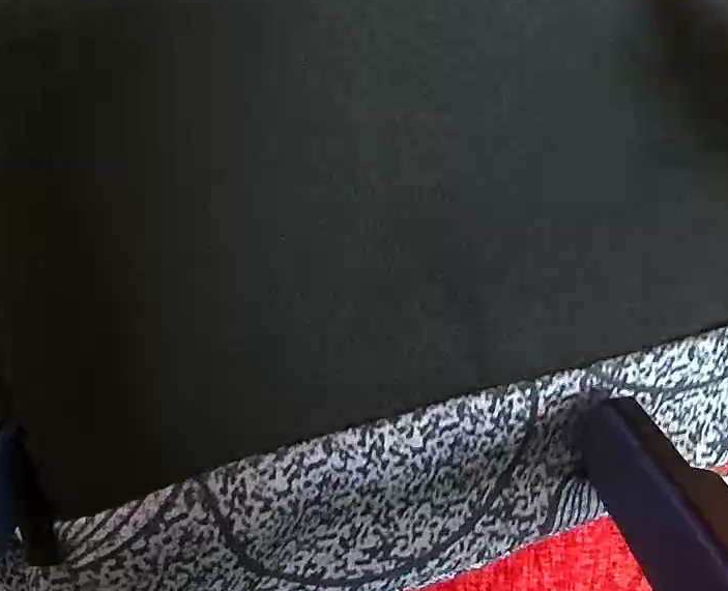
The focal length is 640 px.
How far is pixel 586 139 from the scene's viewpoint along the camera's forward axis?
12.1 centimetres

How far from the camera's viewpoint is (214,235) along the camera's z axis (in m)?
0.106

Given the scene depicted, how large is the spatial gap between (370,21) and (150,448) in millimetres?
88

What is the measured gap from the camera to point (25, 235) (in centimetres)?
10.1

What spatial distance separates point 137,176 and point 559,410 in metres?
0.087

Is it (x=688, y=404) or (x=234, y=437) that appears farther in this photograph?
(x=688, y=404)

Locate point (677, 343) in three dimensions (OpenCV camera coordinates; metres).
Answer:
(0.064, 0.011, 0.119)

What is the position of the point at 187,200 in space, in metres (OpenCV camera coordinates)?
(-0.030, -0.016, 0.106)

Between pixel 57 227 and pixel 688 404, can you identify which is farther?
pixel 688 404

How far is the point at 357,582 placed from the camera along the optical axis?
0.115 metres

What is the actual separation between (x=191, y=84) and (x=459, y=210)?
0.054m

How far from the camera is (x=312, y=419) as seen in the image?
0.104m

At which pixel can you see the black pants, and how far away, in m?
(206,128), 0.108 m

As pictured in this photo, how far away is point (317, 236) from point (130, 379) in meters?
0.040

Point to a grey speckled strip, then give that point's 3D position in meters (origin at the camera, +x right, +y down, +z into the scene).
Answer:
(414, 500), at (0.009, 0.037, 0.111)

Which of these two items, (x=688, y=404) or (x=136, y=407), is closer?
(x=136, y=407)

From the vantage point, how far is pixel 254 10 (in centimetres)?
11.1

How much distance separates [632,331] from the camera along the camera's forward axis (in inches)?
4.60

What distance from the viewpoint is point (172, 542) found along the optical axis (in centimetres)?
10.0
